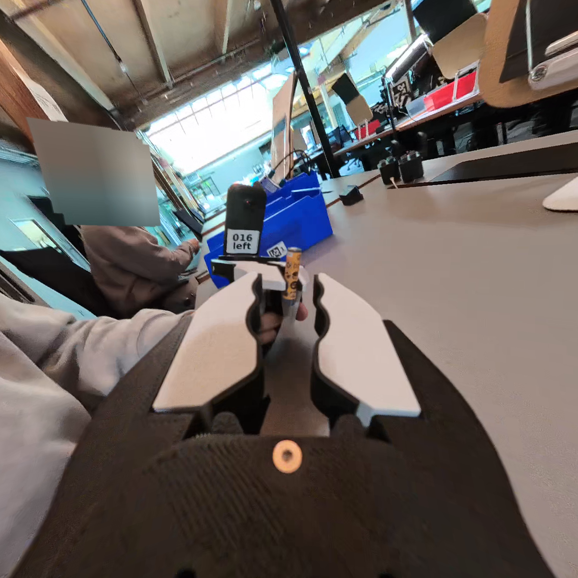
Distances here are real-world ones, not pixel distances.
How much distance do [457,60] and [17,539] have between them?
2404mm

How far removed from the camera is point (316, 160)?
417.2 cm

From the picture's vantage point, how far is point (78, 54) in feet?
11.473

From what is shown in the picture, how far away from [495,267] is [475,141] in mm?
1979

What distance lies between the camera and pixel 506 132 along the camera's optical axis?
2.049 meters

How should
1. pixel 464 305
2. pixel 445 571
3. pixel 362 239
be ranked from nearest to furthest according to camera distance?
pixel 445 571 → pixel 464 305 → pixel 362 239

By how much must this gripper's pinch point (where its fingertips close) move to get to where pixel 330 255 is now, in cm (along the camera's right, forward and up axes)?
(8.0, 31.3, 5.6)

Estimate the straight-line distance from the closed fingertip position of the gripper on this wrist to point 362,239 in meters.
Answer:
0.350

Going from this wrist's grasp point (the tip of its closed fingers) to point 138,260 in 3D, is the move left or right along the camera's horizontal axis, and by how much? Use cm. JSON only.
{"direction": "left", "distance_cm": 57.3}

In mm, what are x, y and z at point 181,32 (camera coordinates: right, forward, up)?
(-1823, 4107, 4351)

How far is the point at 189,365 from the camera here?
0.075 metres

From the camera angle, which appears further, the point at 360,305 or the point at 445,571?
the point at 360,305

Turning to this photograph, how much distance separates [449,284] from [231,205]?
9.95 inches

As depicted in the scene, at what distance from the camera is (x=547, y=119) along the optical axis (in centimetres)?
126.6

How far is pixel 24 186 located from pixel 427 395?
20.579 ft

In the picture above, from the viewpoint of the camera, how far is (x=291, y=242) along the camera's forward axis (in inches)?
20.63

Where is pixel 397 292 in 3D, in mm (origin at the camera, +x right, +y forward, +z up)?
(126, 282, -4)

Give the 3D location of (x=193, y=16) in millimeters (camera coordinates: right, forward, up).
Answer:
(-1550, 3932, 4415)

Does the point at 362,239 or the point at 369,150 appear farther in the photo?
the point at 369,150

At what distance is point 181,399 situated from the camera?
0.214 ft

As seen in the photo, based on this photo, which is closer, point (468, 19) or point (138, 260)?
point (138, 260)

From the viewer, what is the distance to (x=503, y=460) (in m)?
0.130

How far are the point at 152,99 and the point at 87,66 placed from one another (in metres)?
1.332

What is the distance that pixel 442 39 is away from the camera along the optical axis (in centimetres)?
145.1

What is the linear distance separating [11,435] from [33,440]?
1.6cm

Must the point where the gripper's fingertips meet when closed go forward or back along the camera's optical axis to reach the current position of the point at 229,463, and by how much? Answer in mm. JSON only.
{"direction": "back", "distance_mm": 96}

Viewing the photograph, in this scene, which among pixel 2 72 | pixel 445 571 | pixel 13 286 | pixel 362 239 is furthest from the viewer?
pixel 2 72
